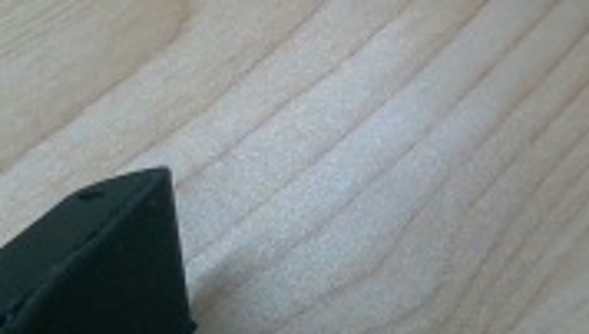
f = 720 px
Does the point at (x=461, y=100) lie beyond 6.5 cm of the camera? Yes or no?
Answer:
Yes
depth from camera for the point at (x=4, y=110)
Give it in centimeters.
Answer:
12.6 cm
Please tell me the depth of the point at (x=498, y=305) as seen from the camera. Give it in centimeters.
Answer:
9.7 cm
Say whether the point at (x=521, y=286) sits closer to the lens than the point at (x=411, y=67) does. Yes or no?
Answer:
Yes
